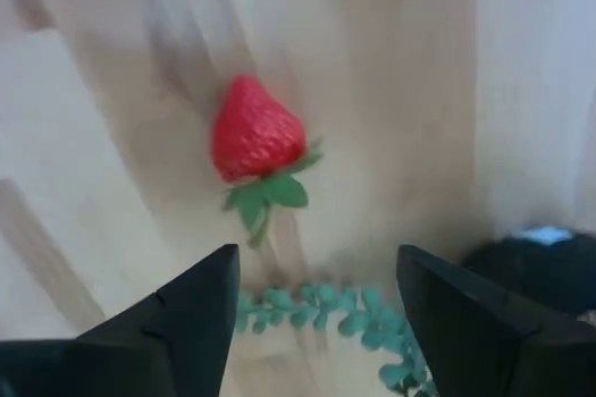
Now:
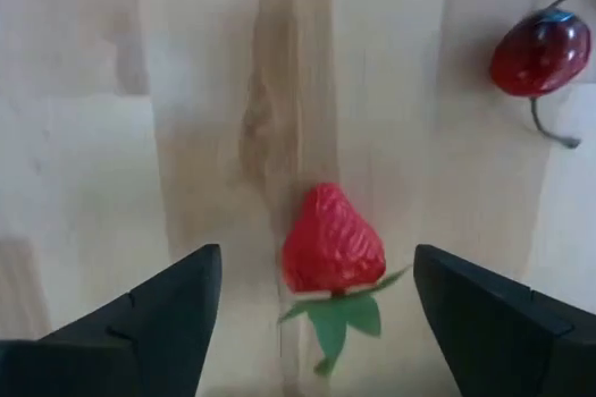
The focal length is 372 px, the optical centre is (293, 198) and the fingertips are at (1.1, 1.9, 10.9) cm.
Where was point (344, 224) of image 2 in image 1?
[261, 113]
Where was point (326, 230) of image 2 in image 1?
[244, 122]
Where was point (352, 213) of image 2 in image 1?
[271, 102]
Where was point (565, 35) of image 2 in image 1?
out of view
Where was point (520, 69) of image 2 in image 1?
out of view
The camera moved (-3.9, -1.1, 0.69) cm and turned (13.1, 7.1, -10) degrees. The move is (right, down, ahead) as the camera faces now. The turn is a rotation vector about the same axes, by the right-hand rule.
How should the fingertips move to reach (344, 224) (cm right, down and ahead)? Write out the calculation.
In image 1: (261, 113)
Lens distortion: small
Without the rotation = (261, 113) rotated by (-13.1, -7.1, 10) degrees = (223, 190)
Disparity in x = 223 - 344 = -121 px
Pixels from centre = 223 - 293 = -70 px
Depth = (focal length * move right - pixels from centre * move ahead) / disparity = (372 * (-3.9) - (-70) * 0.69) / (-121) = (-1450.8 - (-48.3)) / (-121) = -1402.5 / (-121) = 11.6 cm
Right of the camera = (x - centre x) * depth / focal length = (344 - 293) * 11.6 / 372 = 1.6 cm
Down from the camera = (y - centre y) * depth / focal length = (224 - 198) * 11.6 / 372 = 0.8 cm
From the fingertips = (right, down, depth) - fingertips = (1.6, 0.8, 11.6) - (1.1, 1.9, 10.9) = (0.5, -1.1, 0.7) cm
Between the fingers? maybe
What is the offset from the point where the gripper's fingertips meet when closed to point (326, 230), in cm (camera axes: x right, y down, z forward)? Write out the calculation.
In image 1: (244, 122)
Lens distortion: small
Without the rotation = (244, 122) rotated by (-13.1, -7.1, 10) degrees = (204, 196)
Disparity in x = 204 - 326 = -122 px
Pixels from centre = 204 - 293 = -89 px
Depth = (focal length * move right - pixels from centre * move ahead) / disparity = (372 * (-3.9) - (-89) * 0.69) / (-122) = (-1450.8 - (-61.41)) / (-122) = -1389.39 / (-122) = 11.4 cm
Right of the camera = (x - centre x) * depth / focal length = (326 - 293) * 11.4 / 372 = 1.0 cm
Down from the camera = (y - centre y) * depth / focal length = (230 - 198) * 11.4 / 372 = 1.0 cm
From the fingertips = (right, down, depth) - fingertips = (1.0, 1.0, 11.4) - (1.1, 1.9, 10.9) = (-0.1, -0.9, 0.5) cm
Between the fingers? maybe
